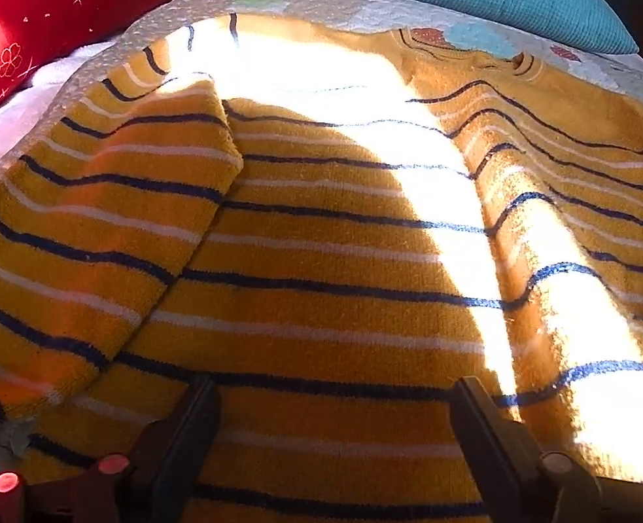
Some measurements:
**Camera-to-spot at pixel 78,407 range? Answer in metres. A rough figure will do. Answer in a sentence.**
The spot at pixel 78,407 is at a depth of 0.11 m.

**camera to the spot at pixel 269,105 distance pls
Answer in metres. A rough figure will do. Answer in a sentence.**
The spot at pixel 269,105 appears at a camera distance of 0.24 m.

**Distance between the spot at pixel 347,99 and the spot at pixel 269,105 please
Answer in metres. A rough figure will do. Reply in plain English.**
Straight-line distance, the spot at pixel 347,99 to the spot at pixel 269,105: 0.05 m.

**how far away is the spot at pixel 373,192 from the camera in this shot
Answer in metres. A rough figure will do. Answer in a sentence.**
The photo places the spot at pixel 373,192 at a depth of 0.19 m.

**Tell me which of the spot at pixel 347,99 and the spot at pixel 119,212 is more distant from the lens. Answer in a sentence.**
For the spot at pixel 347,99 versus the spot at pixel 119,212, the deeper object is the spot at pixel 347,99.

